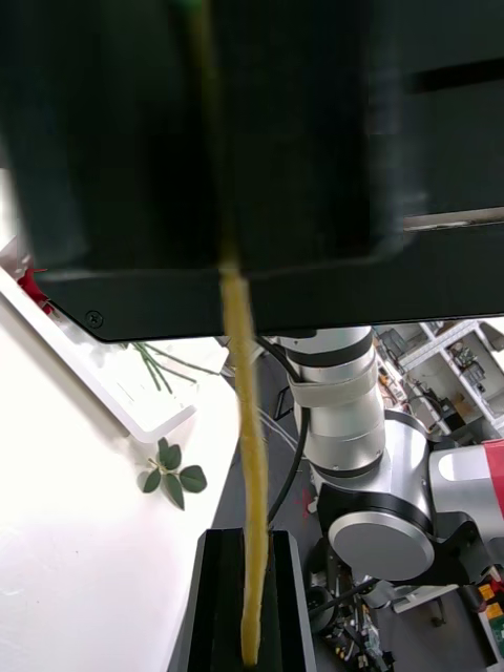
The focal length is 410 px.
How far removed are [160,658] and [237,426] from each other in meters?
0.522

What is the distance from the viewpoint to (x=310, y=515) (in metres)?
2.623

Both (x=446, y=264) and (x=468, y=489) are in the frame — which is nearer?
(x=446, y=264)

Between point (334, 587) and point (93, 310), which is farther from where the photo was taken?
point (334, 587)

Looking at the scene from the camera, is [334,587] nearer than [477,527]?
No

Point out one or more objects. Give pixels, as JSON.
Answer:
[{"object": "red flower", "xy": [32, 286]}]

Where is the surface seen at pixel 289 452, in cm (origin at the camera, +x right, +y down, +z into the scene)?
(28.0, 82.1, 292.0)

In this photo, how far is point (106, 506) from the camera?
1.704 ft

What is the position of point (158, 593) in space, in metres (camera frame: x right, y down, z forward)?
(-0.113, 0.317, 0.502)

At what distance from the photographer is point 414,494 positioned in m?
0.320

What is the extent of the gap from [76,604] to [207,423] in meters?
0.449

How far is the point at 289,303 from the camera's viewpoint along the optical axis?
0.284 ft

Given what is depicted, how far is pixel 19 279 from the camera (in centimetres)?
60.2

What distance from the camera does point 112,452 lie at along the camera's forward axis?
587 millimetres

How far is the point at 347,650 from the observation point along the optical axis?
1.869 meters

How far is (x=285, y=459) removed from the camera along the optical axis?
110.16 inches

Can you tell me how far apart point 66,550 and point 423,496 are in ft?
1.220

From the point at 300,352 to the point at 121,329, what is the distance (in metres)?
0.204
